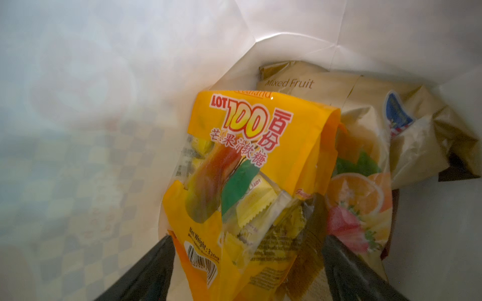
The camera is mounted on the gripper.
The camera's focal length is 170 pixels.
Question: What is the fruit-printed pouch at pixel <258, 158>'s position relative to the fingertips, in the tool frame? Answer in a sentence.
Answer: To touch the fruit-printed pouch at pixel <258, 158>, the robot must shift its gripper 9 mm to the right, 29 mm up and 39 mm forward.

